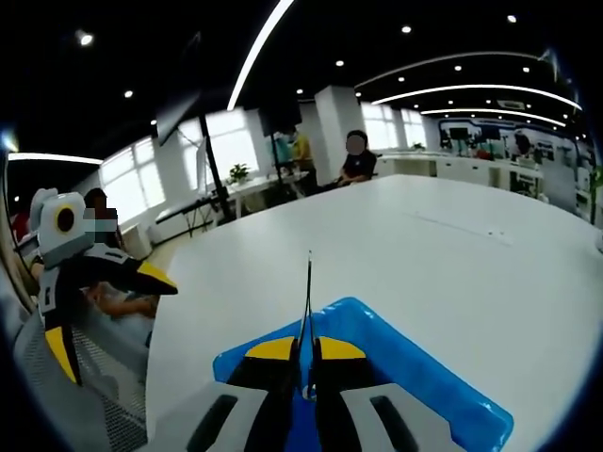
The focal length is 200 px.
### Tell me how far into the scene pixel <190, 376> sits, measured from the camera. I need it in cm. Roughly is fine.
15

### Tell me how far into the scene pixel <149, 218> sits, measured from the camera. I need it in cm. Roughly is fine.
328

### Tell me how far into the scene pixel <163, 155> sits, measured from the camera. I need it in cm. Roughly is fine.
307

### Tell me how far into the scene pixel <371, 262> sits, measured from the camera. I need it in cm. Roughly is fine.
29

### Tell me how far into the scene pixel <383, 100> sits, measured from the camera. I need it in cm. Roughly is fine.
401

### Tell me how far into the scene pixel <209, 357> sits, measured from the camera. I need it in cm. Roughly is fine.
17

